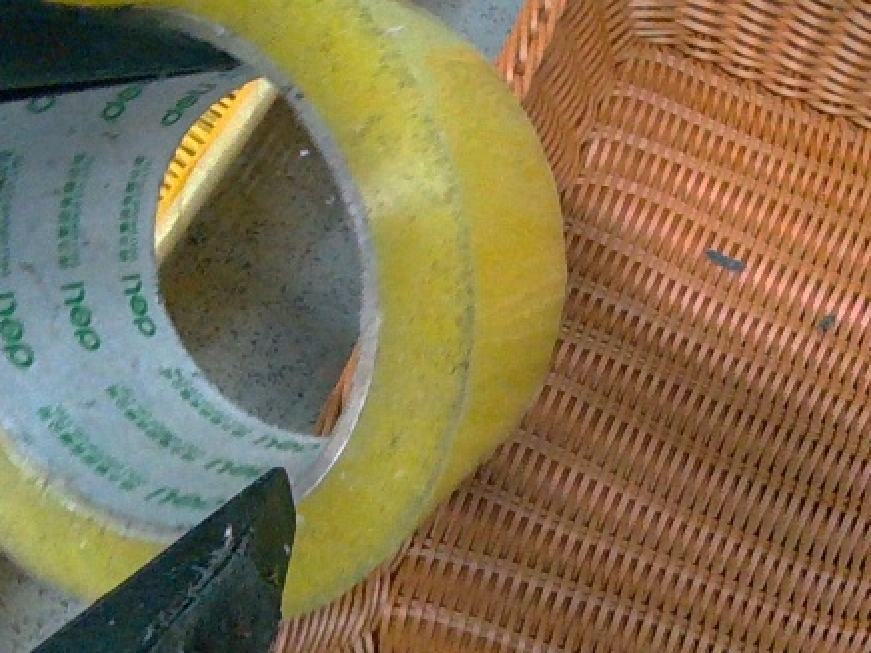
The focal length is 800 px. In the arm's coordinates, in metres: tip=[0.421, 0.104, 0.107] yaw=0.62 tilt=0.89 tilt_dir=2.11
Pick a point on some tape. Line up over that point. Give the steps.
Tape: at (54, 396)
Spot straight below the gripper: (503, 565)
Offset right in the picture ≈ -0.091 m
Offset up in the picture ≈ 0.020 m
Picture right, in the arm's axes = (cos(yaw), sin(yaw)) = (cos(0.62), sin(0.62)) = (0.814, 0.581)
Picture up, in the arm's axes = (-sin(yaw), cos(yaw)) = (-0.581, 0.814)
Move = offset right * picture right + offset up * picture up = -0.091 * (0.814, 0.581) + 0.020 * (-0.581, 0.814) = (-0.086, -0.037) m
Goal = tip + move = (0.421, 0.104) + (-0.086, -0.037) = (0.335, 0.067) m
Length of the move = sqrt((-0.086)^2 + (-0.037)^2) = 0.094 m
Already lined up (within 0.02 m)? 0.094 >= 0.02, so no
